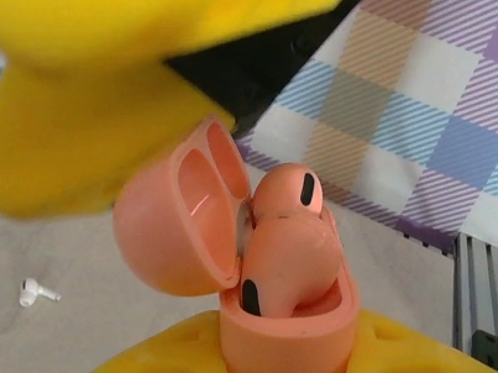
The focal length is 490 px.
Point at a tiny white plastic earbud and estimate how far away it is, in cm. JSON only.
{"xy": [31, 289], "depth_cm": 40.6}
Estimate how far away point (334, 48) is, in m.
0.696
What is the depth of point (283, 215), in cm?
7.2
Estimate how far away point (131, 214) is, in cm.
6.5
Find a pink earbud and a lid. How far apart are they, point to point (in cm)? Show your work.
Pink earbud: pixel (288, 189), depth ≈ 7.6 cm
Lid: pixel (182, 211), depth ≈ 6.3 cm
Gap in the image plane ≈ 1.4 cm
Depth gap = 7.6 − 6.3 = 1.3 cm
Distance = √(gap in the image plane² + depth gap²) = √(1.4² + 1.3²) = 1.9 cm
